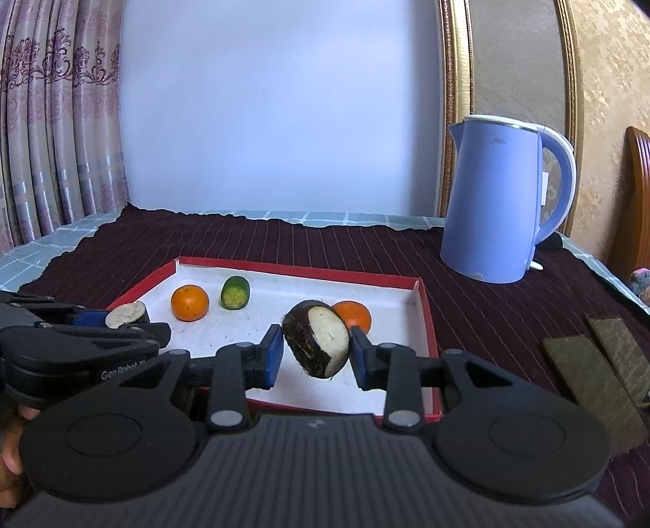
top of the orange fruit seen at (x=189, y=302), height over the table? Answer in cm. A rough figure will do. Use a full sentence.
Measured up from the table, the highest point of the orange fruit seen at (x=189, y=302) is at 3 centimetres.
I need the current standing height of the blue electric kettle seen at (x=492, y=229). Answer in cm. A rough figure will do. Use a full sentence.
As it sits, the blue electric kettle seen at (x=492, y=229) is 21 centimetres tall.
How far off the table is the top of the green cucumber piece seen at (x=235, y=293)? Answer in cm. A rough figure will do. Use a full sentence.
Measured up from the table, the highest point of the green cucumber piece seen at (x=235, y=293) is at 3 centimetres.
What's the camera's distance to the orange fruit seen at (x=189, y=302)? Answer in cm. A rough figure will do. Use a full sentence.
The orange fruit seen at (x=189, y=302) is at a depth of 29 centimetres.
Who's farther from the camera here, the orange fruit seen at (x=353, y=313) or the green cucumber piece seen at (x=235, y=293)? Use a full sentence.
Looking at the orange fruit seen at (x=353, y=313) and the green cucumber piece seen at (x=235, y=293), the one further back is the green cucumber piece.
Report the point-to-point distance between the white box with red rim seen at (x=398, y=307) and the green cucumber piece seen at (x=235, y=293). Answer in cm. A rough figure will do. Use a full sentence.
Measured in 3D, the distance from the white box with red rim seen at (x=398, y=307) to the green cucumber piece seen at (x=235, y=293) is 18 centimetres.
